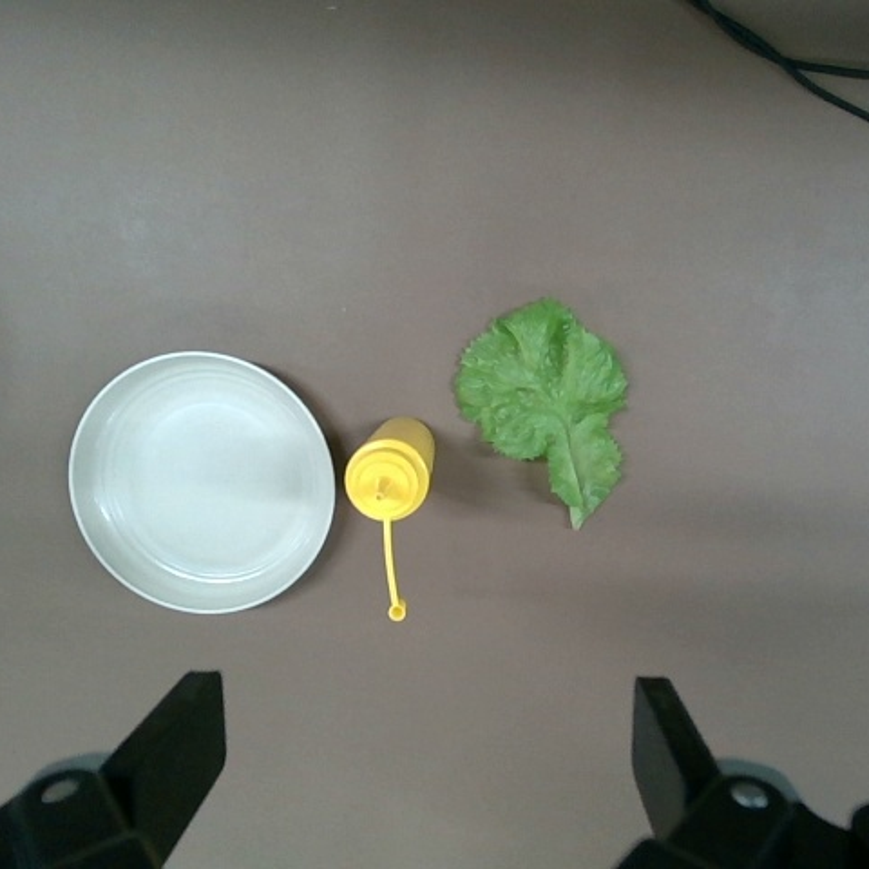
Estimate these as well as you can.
To stack the yellow squeeze bottle at column 390, row 469 on top of the green lettuce leaf, which way across the picture must the yellow squeeze bottle at column 390, row 469 be moved, left or right?
right

If you nudge a selection box from the green lettuce leaf to the yellow squeeze bottle at column 390, row 469 on this image using arrow keys, do you press left or right?
left

